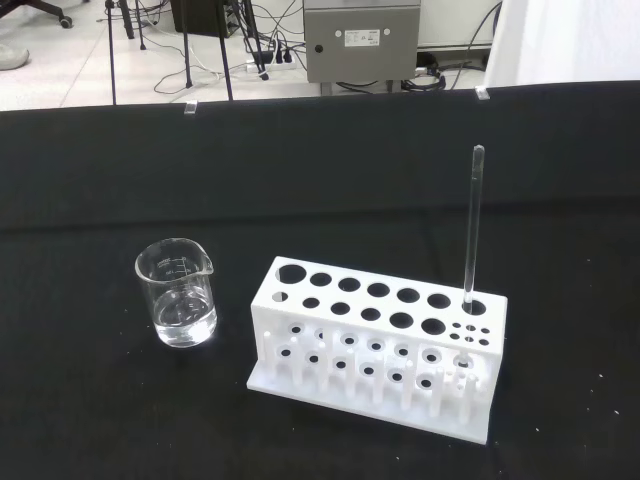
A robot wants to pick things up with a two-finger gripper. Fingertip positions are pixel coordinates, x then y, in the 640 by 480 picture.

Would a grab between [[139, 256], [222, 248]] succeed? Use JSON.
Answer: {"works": false, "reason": "slips"}

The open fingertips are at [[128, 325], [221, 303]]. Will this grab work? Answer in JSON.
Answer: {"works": false, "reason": "misses"}

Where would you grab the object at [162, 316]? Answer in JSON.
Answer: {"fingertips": [[131, 290], [220, 268]]}

